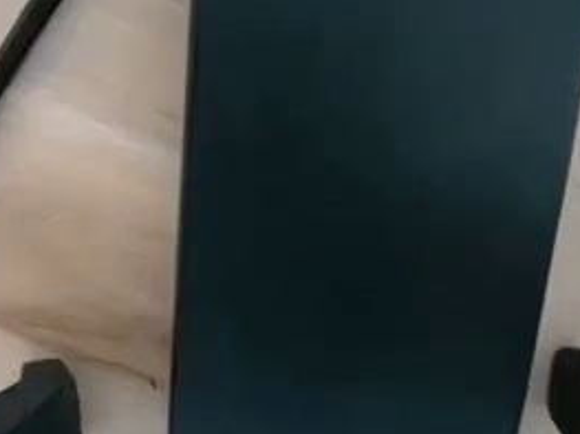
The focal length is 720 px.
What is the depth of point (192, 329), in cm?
9.0
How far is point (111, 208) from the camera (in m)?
0.090
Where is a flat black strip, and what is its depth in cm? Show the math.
Location: (387, 188)
Edge pixels: (181, 242), (549, 261)
Apparent size = √((549 − 181)² + (261 − 242)²) = 368 px
Real size ≈ 4.7 cm
Distance from the camera = focal length × real size ÷ apparent size = 720 × 4.7 ÷ 368 = 9.2 cm
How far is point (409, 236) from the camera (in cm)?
8.8
